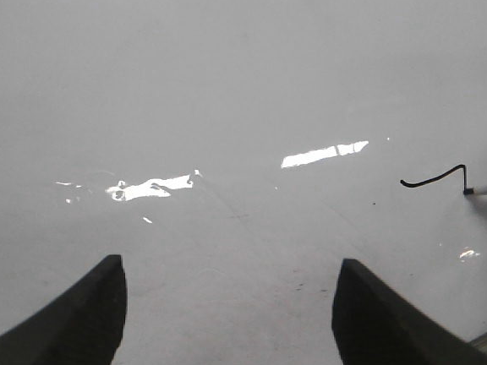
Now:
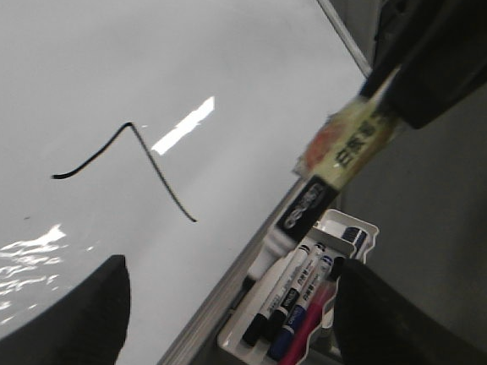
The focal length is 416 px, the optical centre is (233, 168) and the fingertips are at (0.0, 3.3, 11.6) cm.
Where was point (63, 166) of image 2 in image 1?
[410, 177]
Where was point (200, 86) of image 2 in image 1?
out of view
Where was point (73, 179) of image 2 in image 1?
[413, 189]
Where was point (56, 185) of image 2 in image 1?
[399, 189]
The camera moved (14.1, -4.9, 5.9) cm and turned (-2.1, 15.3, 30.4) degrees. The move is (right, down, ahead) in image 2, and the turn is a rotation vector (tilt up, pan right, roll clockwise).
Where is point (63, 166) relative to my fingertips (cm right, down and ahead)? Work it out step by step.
Same point in image 1: (410, 177)
Lens distortion: small
Corrected for the turn = (410, 177) rotated by (2.1, -15.3, -30.4) degrees = (273, 105)
Parallax in x = 273 − 63 = 210 px
Pixels from centre = 273 − 233 = 40 px
Depth = (focal length × move right − pixels from centre × move ahead) ÷ parallax = (416 × 14.1 − 40 × 5.9) ÷ 210 = (5865.6 − 236) ÷ 210 = 5629.6 ÷ 210 = 26.8 cm
Right of the camera = (x − centre x) × depth ÷ focal length = (63 − 233) × 26.8 ÷ 416 = -11.0 cm
Down from the camera = (y − centre y) × depth ÷ focal length = (166 − 168) × 26.8 ÷ 416 = -0.1 cm
Offset = (right, down, depth) − fingertips = (-11.0, -0.1, 26.8) − (0.0, 3.3, 11.6) = (-11.0, -3.4, 15.2) cm
Between the fingers? no
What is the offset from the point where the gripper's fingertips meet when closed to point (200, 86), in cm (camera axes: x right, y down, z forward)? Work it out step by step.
Same point in image 1: out of view, so can't triangulate
Depth ≈ 35.3 cm
Right of the camera = (x − centre x) × depth ÷ focal length = (200 − 233) × 35.3 ÷ 416 = -2.8 cm
Down from the camera = (y − centre y) × depth ÷ focal length = (86 − 168) × 35.3 ÷ 416 = -7.0 cm
Offset = (right, down, depth) − fingertips = (-2.8, -7.0, 35.3) − (0.0, 3.3, 11.6) = (-2.8, -10.3, 23.7) cm
Between the fingers? no
